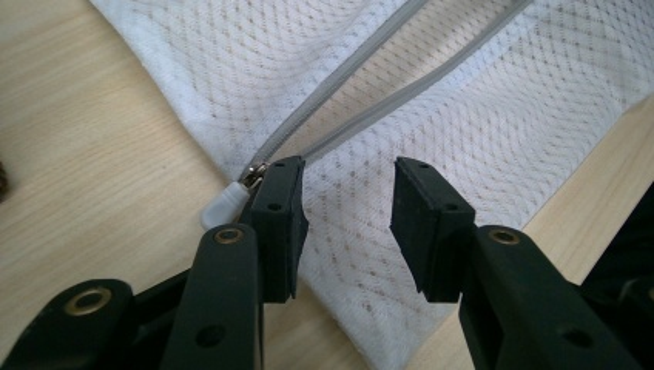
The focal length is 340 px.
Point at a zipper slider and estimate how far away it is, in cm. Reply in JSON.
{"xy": [224, 208], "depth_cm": 10.5}
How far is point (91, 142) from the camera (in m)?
0.12
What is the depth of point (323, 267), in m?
0.12
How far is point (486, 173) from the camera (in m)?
0.14
